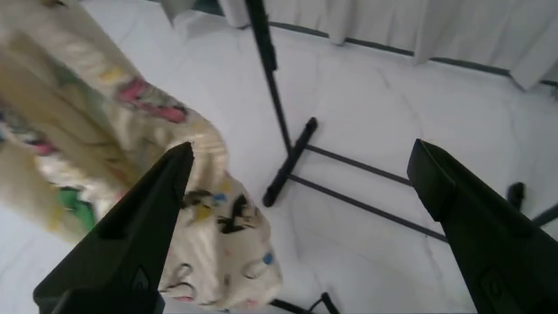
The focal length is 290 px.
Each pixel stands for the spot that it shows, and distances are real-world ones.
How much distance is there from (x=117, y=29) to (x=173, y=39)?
469 mm

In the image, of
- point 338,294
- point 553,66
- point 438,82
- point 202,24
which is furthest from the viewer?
point 202,24

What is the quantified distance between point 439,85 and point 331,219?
73.1 cm

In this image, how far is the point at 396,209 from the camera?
38.31 inches

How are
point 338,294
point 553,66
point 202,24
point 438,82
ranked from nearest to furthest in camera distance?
point 338,294
point 553,66
point 438,82
point 202,24

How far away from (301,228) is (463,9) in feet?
3.321

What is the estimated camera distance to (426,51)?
1222 millimetres

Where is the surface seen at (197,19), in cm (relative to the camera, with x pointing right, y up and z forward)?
(-49.1, 82.9, 174.4)

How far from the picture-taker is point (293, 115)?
1252 mm

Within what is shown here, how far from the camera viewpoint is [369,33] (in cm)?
134.6

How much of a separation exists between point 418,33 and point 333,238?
880 millimetres

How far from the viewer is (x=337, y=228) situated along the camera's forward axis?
0.971 m

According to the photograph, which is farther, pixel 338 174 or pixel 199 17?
pixel 199 17

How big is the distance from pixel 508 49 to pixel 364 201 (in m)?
0.819

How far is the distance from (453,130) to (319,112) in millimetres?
517

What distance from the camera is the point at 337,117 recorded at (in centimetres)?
121.0

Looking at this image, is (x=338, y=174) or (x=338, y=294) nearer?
(x=338, y=294)

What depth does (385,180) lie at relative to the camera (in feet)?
3.387

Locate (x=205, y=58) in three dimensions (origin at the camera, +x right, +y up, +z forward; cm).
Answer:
(-39.2, 52.8, 155.3)

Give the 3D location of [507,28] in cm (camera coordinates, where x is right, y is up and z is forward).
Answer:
(83.9, 47.4, 105.5)

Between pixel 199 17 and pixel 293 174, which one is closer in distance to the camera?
pixel 293 174

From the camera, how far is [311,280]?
2.962 ft

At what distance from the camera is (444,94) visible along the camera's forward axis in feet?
3.859
